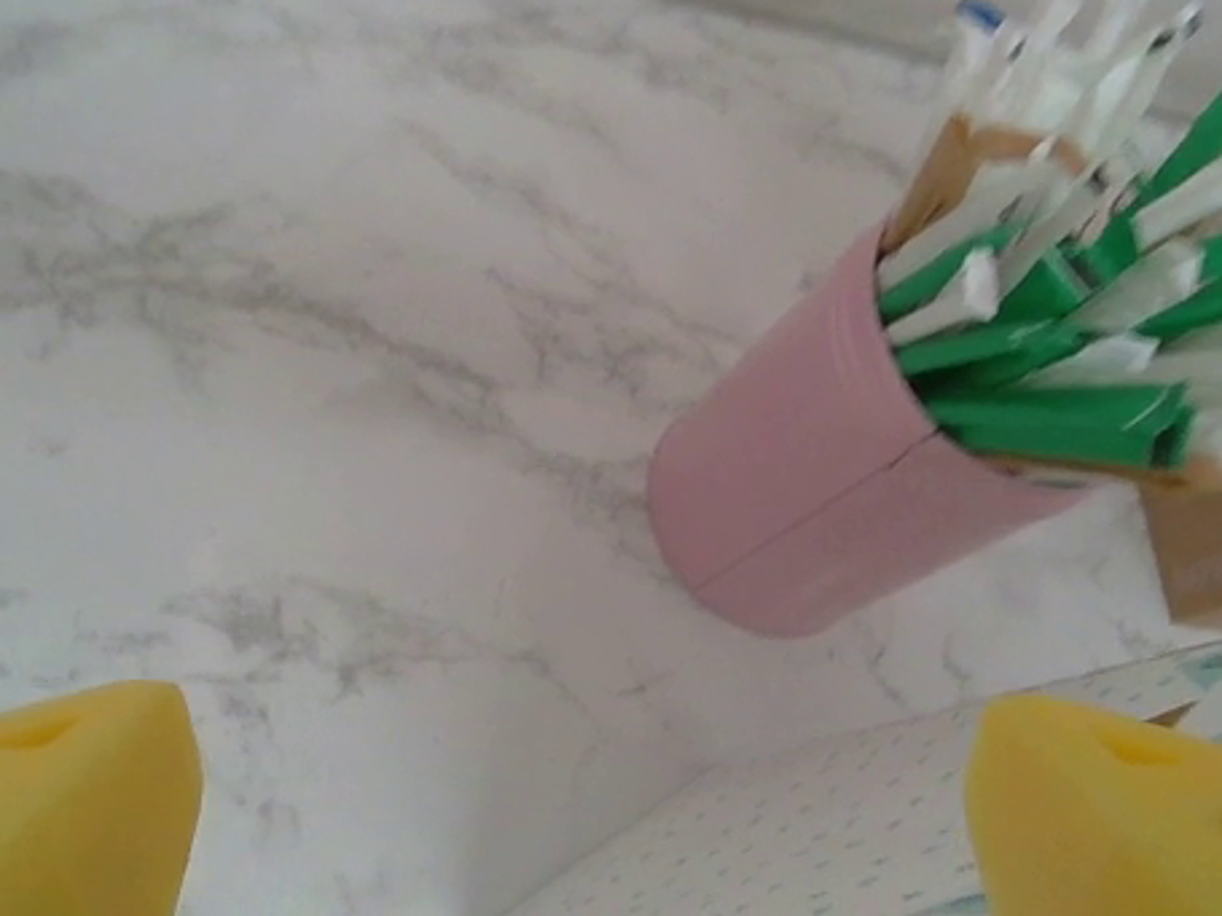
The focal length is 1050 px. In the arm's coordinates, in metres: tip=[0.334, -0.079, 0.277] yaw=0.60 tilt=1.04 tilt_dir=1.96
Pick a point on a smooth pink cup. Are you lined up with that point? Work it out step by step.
Smooth pink cup: at (807, 490)
Going straight down, the gripper lands at: (283, 899)
Error right in the picture ≈ 0.132 m
Error up in the picture ≈ 0.117 m
Picture right, in the arm's axes = (cos(yaw), sin(yaw)) = (cos(0.60), sin(0.60)) = (0.825, 0.565)
Picture up, in the arm's axes = (-sin(yaw), cos(yaw)) = (-0.565, 0.825)
Move = error right × picture right + error up × picture up = 0.132 × (0.825, 0.565) + 0.117 × (-0.565, 0.825) = (0.043, 0.171) m
New position = tip + move = (0.334, -0.079) + (0.043, 0.171) = (0.377, 0.092) m
Distance to move = √(0.043² + 0.171²) = 0.176 m
Lined up (within 0.02 m)? 0.176 ≥ 0.02, so no
